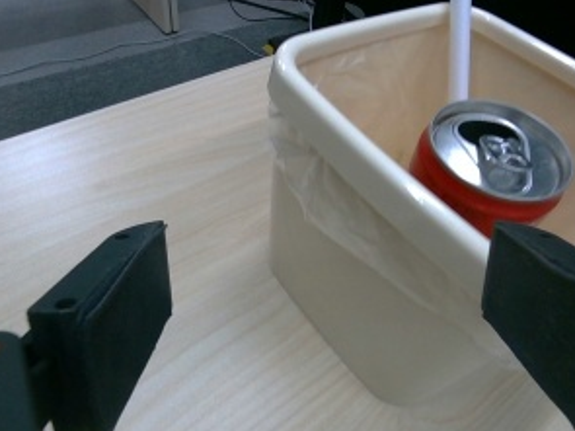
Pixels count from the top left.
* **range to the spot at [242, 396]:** 0.239 m
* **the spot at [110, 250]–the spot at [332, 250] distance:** 0.134 m
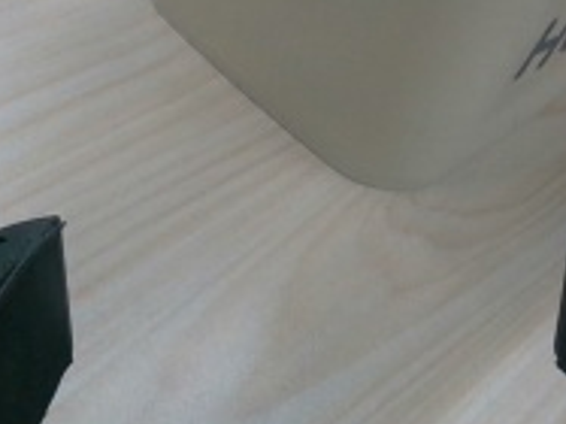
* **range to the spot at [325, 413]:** 0.162 m
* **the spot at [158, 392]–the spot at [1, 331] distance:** 0.089 m
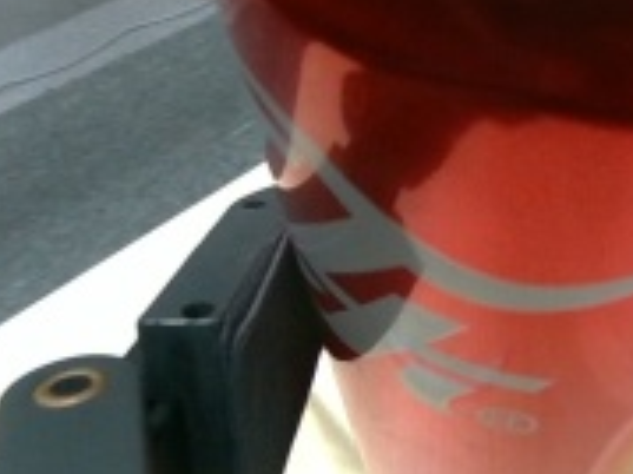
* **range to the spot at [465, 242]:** 0.054 m
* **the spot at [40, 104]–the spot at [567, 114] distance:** 1.661 m
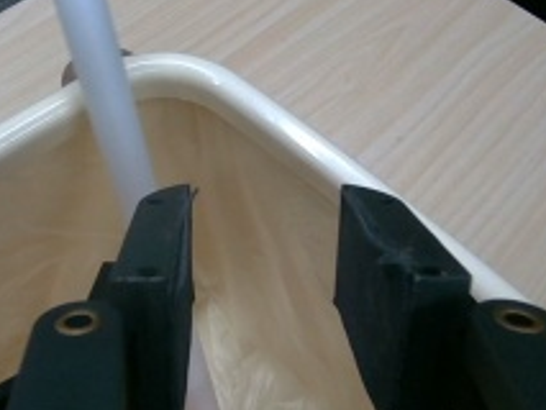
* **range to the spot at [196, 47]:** 0.339 m
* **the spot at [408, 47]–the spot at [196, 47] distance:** 0.136 m
